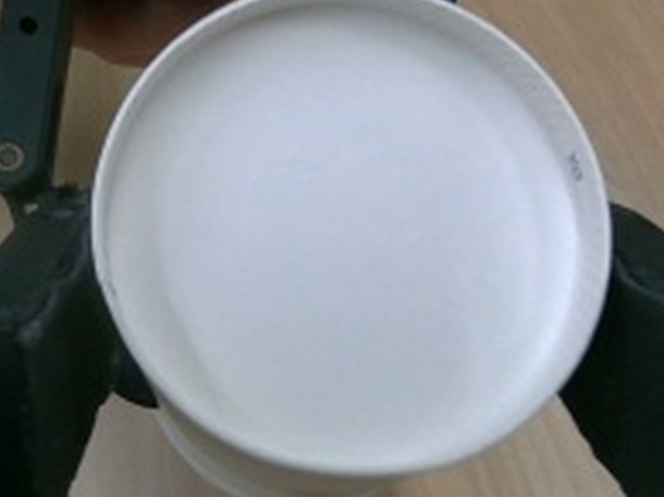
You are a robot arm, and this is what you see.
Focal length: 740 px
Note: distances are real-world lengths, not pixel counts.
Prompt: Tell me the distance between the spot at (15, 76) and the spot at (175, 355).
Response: Around 8.0 cm.

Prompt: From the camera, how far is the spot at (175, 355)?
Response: Around 7.1 cm.

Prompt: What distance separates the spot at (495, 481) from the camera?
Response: Around 21.7 cm.

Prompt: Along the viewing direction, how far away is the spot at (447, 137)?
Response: Around 7.8 cm.

